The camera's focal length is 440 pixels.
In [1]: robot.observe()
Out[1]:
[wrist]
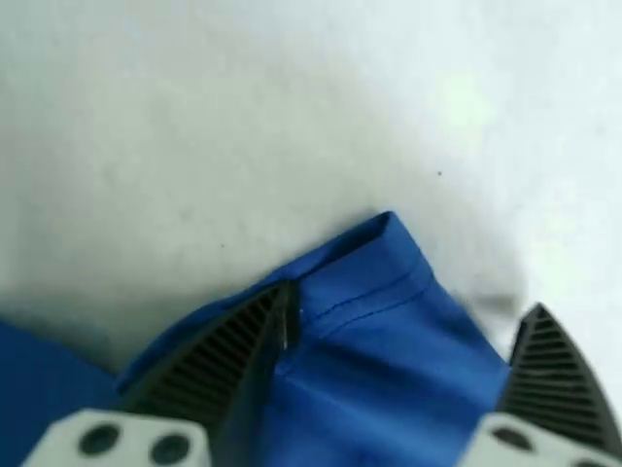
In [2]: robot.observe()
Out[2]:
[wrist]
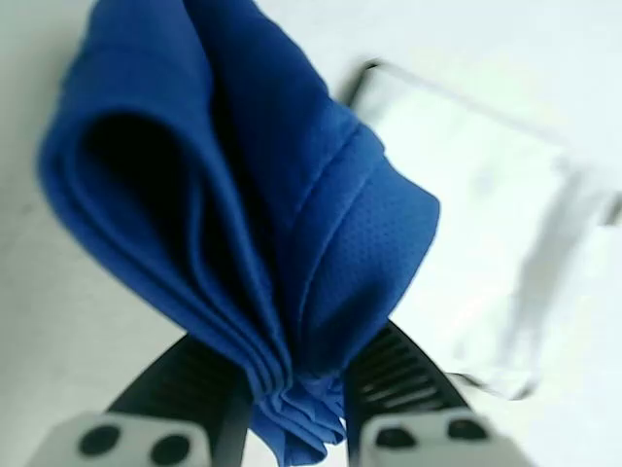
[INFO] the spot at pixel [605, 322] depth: 31.5 cm
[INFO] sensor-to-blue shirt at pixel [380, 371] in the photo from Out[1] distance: 12.3 cm
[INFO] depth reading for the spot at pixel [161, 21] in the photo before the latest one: 10.0 cm
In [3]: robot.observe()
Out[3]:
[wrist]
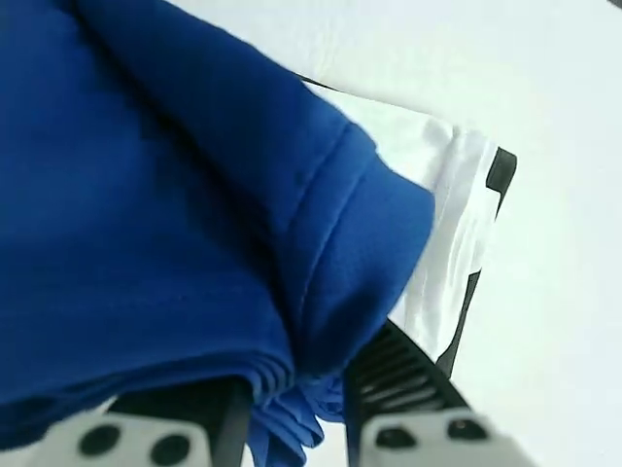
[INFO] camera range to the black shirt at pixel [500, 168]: 25.7 cm
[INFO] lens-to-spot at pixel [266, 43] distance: 25.7 cm
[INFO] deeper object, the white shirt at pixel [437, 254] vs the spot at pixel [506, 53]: The spot at pixel [506, 53]
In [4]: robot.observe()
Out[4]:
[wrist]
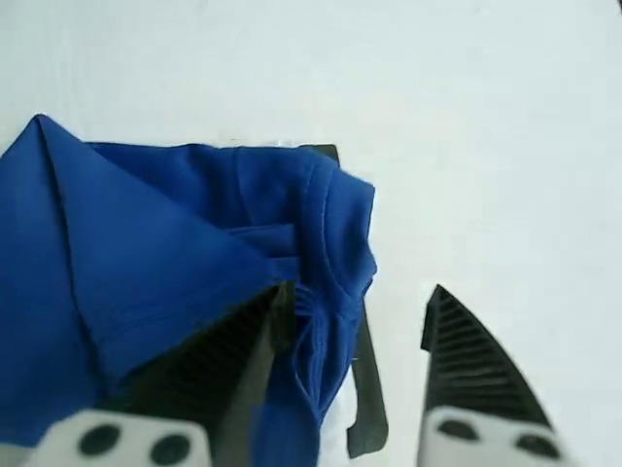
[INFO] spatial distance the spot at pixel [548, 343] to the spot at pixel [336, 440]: 13.6 cm
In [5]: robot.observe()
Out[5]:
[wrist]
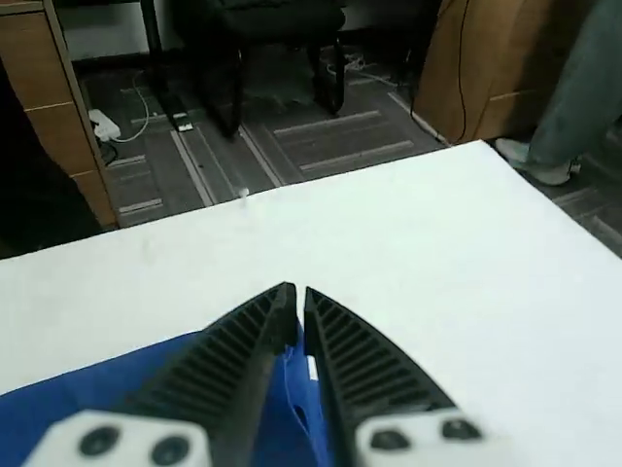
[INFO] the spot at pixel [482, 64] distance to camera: 137.8 cm
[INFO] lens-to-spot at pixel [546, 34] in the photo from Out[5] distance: 132.4 cm
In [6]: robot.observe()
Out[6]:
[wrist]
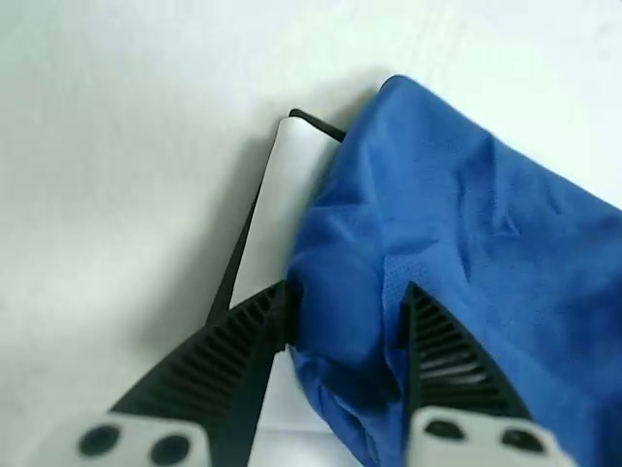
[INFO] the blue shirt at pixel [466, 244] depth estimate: 18.8 cm
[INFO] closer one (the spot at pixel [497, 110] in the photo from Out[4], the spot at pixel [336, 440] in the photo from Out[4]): The spot at pixel [336, 440] in the photo from Out[4]
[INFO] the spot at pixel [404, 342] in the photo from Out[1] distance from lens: 12.0 cm
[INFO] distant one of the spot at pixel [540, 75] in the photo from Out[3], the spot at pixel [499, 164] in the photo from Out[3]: The spot at pixel [540, 75] in the photo from Out[3]
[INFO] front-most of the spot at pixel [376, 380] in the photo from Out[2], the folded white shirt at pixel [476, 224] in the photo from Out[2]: The spot at pixel [376, 380] in the photo from Out[2]
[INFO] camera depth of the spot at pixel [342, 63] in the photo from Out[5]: 159.9 cm
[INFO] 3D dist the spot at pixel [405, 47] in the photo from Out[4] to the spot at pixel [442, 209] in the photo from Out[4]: 11.1 cm
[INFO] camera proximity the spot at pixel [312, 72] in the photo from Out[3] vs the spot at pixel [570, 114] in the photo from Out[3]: The spot at pixel [312, 72] in the photo from Out[3]
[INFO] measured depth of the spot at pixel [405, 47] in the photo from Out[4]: 28.7 cm
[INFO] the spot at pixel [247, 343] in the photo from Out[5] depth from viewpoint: 10.5 cm
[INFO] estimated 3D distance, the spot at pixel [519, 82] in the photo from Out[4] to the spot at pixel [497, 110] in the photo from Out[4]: 3.0 cm
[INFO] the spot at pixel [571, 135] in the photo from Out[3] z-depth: 30.8 cm
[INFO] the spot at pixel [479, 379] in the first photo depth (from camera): 12.1 cm
